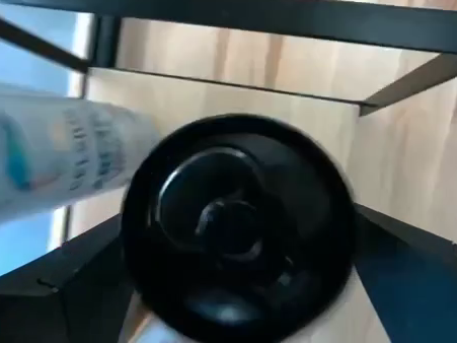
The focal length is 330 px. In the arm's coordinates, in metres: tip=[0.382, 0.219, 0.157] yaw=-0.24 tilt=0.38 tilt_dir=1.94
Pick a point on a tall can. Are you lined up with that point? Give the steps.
Tall can: at (7, 150)
Where the gripper would land: (248, 220)
Gap right in the image: about -0.073 m
Gap up in the image: about 0.023 m
Image right, in the arm's axes = (cos(yaw), sin(yaw)) = (cos(-0.24), sin(-0.24)) = (0.971, -0.238)
Image up, in the arm's axes = (-sin(yaw), cos(yaw)) = (0.238, 0.971)
Move = gap right * image right + gap up * image up = -0.073 * (0.971, -0.238) + 0.023 * (0.238, 0.971) = (-0.065, 0.040) m
New position = tip + move = (0.382, 0.219) + (-0.065, 0.040) = (0.317, 0.259) m
Length of the move = sqrt((-0.065)^2 + 0.040^2) = 0.076 m
Lined up (within 0.02 m)? 0.076 >= 0.02, so no
